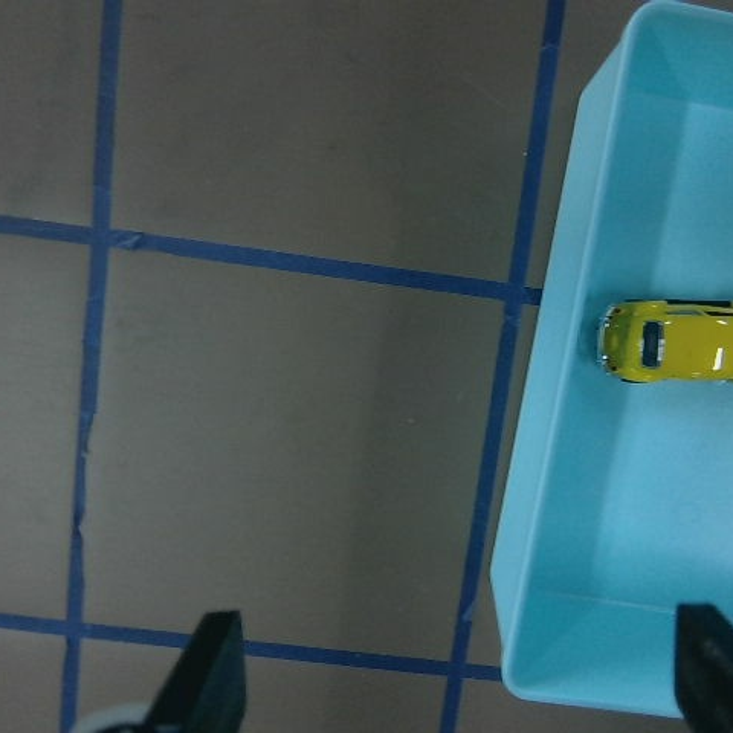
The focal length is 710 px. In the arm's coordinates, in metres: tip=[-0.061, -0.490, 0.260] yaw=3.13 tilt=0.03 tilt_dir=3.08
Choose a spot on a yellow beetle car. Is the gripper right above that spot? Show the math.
Yellow beetle car: at (651, 339)
Where the gripper would land: (412, 423)
Offset right in the image ≈ 0.129 m
Offset up in the image ≈ 0.051 m
Image right, in the arm's axes = (cos(yaw), sin(yaw)) = (cos(3.13), sin(3.13)) = (-1.000, 0.012)
Image up, in the arm's axes = (-sin(yaw), cos(yaw)) = (-0.012, -1.000)
Move = offset right * image right + offset up * image up = 0.129 * (-1.000, 0.012) + 0.051 * (-0.012, -1.000) = (-0.130, -0.049) m
New position = tip + move = (-0.061, -0.490) + (-0.130, -0.049) = (-0.191, -0.539) m
Length of the move = sqrt((-0.130)^2 + (-0.049)^2) = 0.139 m
Lined up (within 0.02 m)? 0.139 >= 0.02, so no
